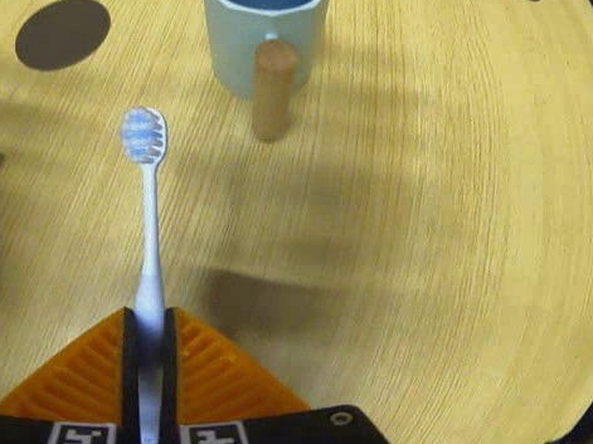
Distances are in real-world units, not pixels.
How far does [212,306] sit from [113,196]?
0.101 m

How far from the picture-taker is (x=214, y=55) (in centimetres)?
24.2

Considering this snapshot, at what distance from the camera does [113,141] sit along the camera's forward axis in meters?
0.246

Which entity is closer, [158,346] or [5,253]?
[158,346]

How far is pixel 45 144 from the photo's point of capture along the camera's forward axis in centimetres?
23.8

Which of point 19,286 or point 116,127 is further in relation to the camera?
point 116,127

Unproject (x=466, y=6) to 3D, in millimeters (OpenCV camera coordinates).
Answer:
(187, -208, 316)

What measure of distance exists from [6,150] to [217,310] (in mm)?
200

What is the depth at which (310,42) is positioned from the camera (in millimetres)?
219

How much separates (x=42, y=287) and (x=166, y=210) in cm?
9.9

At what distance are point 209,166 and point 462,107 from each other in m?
0.203

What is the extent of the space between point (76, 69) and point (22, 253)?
0.554 ft

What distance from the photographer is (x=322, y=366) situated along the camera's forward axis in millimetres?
238

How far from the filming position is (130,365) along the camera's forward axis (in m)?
0.105

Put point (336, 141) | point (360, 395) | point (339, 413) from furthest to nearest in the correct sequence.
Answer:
point (336, 141)
point (360, 395)
point (339, 413)

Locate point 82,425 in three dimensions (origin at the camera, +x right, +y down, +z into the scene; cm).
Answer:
(-3.9, 5.3, 6.8)

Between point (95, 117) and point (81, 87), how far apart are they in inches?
1.38

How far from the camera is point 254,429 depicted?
78mm

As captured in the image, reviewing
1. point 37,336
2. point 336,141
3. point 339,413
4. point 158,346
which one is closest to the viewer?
point 339,413

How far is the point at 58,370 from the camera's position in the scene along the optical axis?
0.093m

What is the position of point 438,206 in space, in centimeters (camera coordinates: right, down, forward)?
(10.1, -0.7, 27.1)

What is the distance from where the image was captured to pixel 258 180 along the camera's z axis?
0.257 m

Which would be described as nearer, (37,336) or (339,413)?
(339,413)
